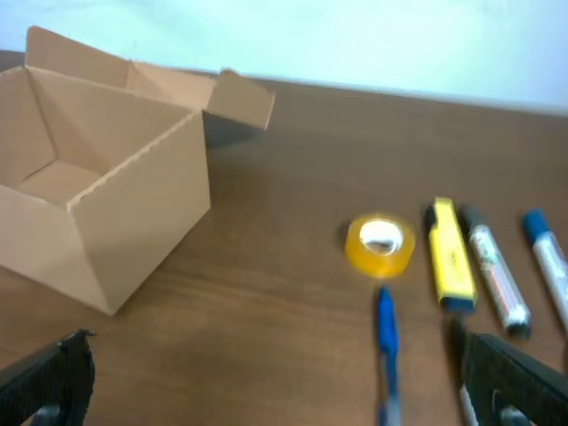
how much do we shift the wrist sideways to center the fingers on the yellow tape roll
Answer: Close to 84 millimetres right.
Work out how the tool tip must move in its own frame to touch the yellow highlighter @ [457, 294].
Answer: It's 129 millimetres right, 101 millimetres down and 161 millimetres forward in the gripper's frame.
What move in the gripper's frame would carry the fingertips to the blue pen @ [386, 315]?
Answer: The TCP reaches the blue pen @ [386, 315] after a tool-frame translation of 73 millimetres right, 108 millimetres down and 145 millimetres forward.
